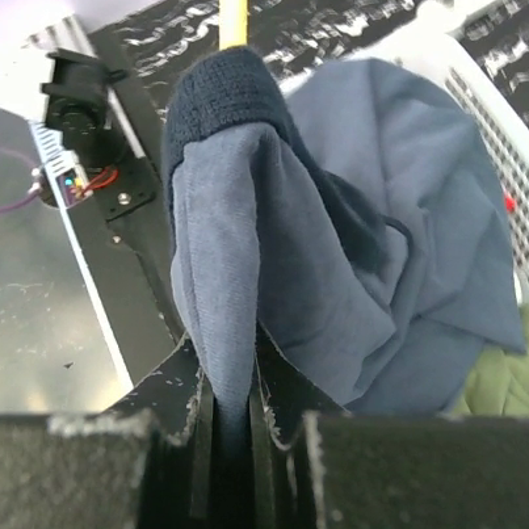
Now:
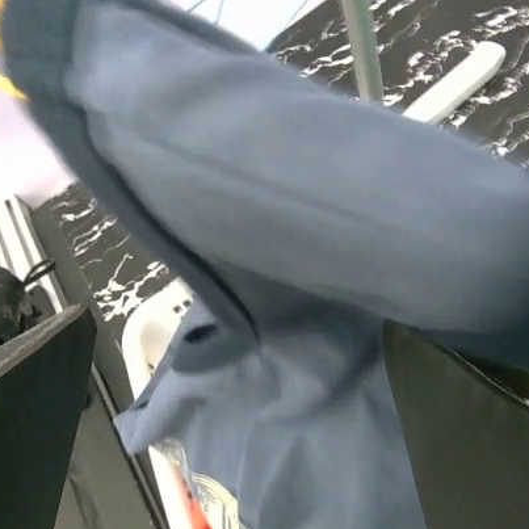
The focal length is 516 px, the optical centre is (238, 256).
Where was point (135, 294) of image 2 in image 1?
hidden
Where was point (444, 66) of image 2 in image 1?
out of view
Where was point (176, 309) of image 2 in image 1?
hidden
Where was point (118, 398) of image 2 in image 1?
hidden
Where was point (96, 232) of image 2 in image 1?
[161, 59]
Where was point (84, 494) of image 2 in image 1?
[149, 265]
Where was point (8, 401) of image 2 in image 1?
on the gripper
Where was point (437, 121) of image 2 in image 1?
[494, 6]
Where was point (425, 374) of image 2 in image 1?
on the gripper
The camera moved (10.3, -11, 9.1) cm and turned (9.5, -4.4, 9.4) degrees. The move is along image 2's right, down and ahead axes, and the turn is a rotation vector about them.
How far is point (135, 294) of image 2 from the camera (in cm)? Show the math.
Same point in image 1: hidden, so can't triangulate
Estimated depth: about 61.5 cm
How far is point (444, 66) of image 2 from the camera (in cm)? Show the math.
Same point in image 1: out of view, so can't triangulate
Estimated depth: about 63.6 cm
